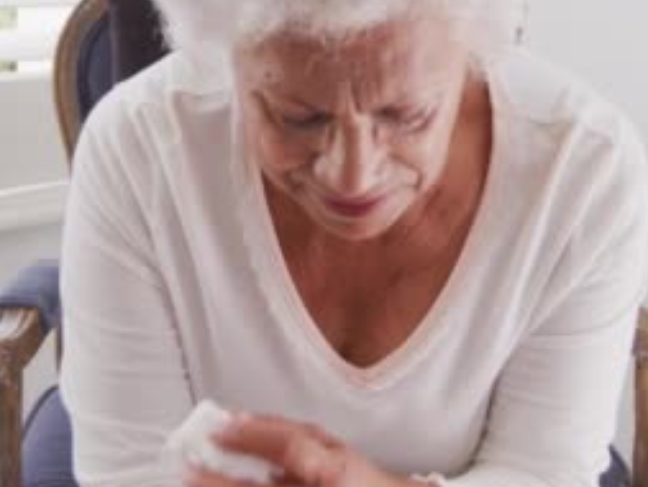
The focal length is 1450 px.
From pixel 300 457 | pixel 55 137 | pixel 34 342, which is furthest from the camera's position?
pixel 55 137

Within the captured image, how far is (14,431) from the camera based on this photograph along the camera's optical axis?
1380mm

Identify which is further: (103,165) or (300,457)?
(103,165)

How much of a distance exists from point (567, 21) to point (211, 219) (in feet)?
3.81

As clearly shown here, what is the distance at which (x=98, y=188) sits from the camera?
1.15 metres

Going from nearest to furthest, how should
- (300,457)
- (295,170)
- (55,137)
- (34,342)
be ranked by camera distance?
(300,457) < (295,170) < (34,342) < (55,137)

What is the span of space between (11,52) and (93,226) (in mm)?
1110

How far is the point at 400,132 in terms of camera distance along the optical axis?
1.00 metres

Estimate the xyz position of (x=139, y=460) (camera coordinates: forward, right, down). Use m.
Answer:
(1.14, -0.14, 0.17)

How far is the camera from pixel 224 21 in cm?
101

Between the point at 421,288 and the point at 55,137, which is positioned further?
the point at 55,137

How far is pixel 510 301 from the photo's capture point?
3.75 feet

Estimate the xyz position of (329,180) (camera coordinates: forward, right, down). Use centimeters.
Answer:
(101, 0, -4)

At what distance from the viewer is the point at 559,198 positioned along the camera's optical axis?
3.76 feet

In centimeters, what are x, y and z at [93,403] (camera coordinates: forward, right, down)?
(115, -18, 13)

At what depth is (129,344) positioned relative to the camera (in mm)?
1133

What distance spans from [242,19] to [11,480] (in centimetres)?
61

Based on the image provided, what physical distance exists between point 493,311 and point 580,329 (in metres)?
0.07

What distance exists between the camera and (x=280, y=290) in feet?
3.72

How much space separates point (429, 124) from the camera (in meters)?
1.01

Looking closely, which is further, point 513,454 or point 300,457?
point 513,454

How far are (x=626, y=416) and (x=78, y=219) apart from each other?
1.26 m

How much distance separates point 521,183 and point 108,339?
0.35m
